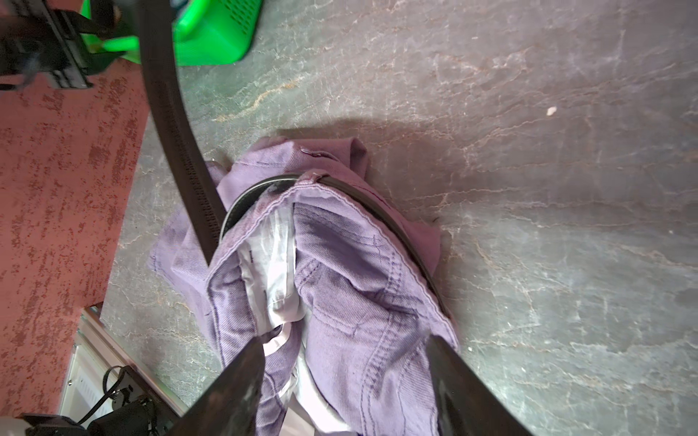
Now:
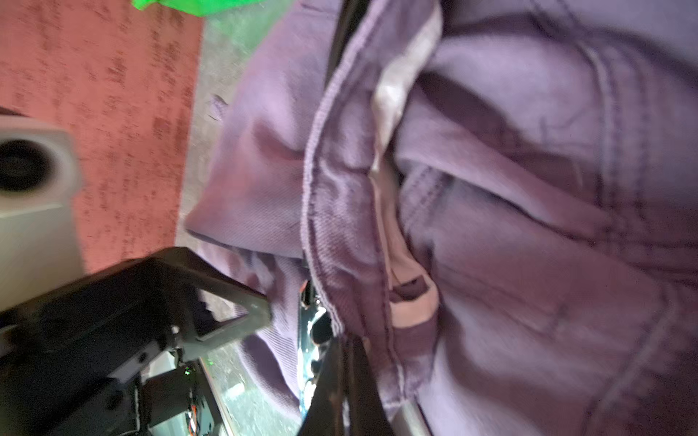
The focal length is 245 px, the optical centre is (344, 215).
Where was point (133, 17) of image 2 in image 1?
hidden
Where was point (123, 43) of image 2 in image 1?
hidden
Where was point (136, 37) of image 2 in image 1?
hidden
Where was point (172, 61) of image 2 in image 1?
[117, 94]
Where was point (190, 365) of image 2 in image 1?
[145, 398]
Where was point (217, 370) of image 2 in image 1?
[185, 388]
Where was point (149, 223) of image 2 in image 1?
[73, 260]
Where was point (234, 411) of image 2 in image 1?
hidden
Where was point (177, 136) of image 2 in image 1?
[115, 165]
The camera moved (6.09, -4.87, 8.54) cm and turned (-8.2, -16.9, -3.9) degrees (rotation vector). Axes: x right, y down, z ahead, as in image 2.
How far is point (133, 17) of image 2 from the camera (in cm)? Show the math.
In image 1: hidden, so can't triangulate
Depth by eye ~ 45.5 cm
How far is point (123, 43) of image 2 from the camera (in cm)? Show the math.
In image 1: hidden, so can't triangulate
Depth by eye ~ 45.7 cm
